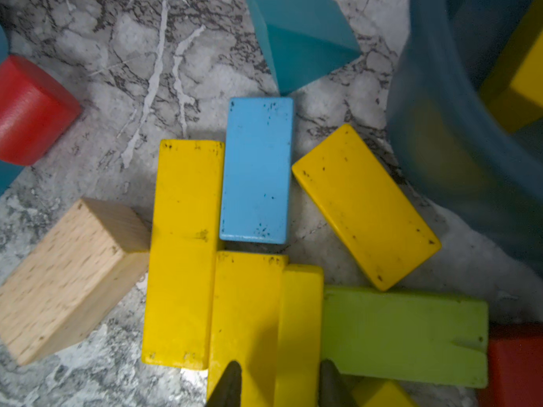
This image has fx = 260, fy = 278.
The thin yellow bar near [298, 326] sideways from the fingers: how far? Report lengths in mm. Answer: 6 mm to the right.
remaining TCP advance to the thin yellow bar? Report lengths in mm. Answer: About 6 mm.
How far is the thin yellow bar from the tool's pointing line, up or down, in the wrist camera image? Report lengths in mm. Answer: 17 mm up.
